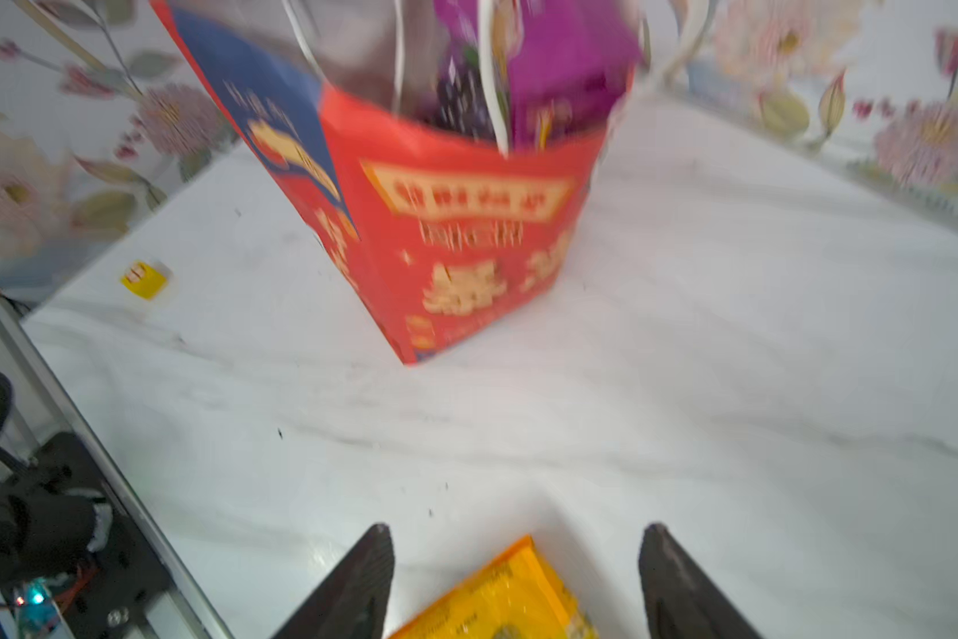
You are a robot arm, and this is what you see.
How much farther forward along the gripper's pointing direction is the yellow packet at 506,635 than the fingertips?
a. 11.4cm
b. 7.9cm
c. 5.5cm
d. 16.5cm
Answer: b
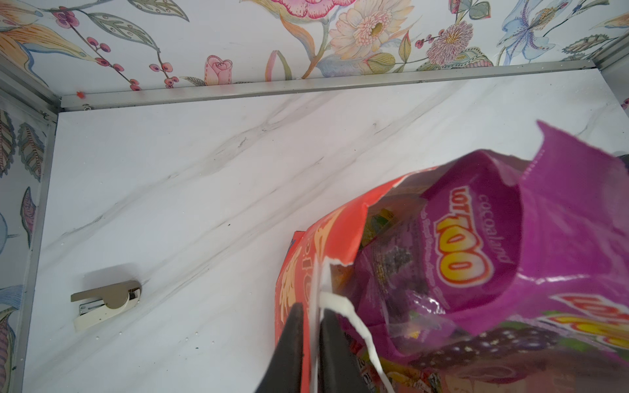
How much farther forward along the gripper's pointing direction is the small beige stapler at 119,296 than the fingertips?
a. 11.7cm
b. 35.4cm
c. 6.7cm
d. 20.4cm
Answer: a
